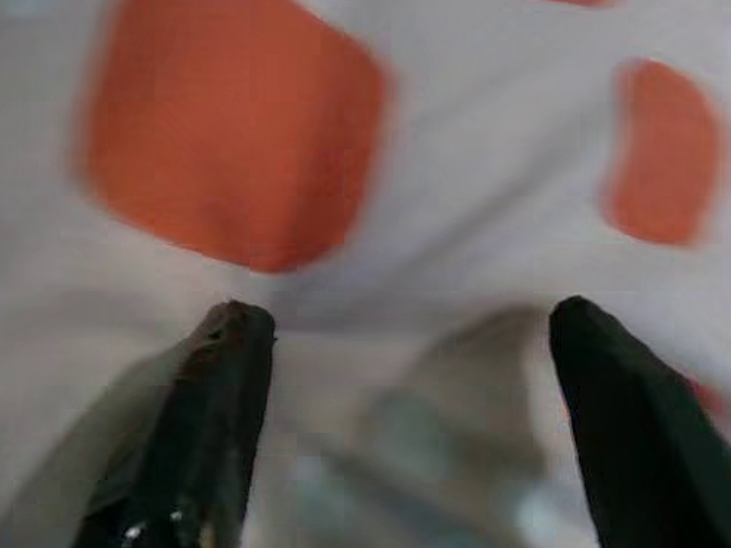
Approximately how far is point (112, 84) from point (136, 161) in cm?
1.5

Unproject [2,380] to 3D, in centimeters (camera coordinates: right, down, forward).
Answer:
(-5.6, 1.6, 9.1)

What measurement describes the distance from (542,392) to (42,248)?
0.090m

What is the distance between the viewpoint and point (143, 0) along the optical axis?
106mm

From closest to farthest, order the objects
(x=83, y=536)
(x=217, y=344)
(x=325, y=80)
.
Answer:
(x=83, y=536), (x=217, y=344), (x=325, y=80)

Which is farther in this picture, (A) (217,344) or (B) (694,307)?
(B) (694,307)

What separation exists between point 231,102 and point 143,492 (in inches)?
2.61

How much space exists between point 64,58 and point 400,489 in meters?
0.094

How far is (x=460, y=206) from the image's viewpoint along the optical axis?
0.366 feet

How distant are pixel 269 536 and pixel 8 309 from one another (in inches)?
2.19

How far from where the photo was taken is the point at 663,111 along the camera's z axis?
0.128 m

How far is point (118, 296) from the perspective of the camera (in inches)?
3.86

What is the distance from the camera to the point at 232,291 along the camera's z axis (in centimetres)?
10.7

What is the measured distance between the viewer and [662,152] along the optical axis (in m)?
0.126

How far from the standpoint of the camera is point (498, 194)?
11.4 cm

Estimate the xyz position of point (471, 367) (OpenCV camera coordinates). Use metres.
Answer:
(0.020, 0.017, 0.113)

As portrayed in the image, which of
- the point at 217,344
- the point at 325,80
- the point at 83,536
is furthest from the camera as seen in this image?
the point at 325,80

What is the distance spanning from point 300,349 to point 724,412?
8.0 centimetres

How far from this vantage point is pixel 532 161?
0.388ft

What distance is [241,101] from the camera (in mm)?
105

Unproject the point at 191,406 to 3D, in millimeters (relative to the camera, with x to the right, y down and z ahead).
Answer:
(-22, 17, 75)

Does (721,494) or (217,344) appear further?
(217,344)

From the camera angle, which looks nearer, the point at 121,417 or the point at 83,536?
the point at 83,536
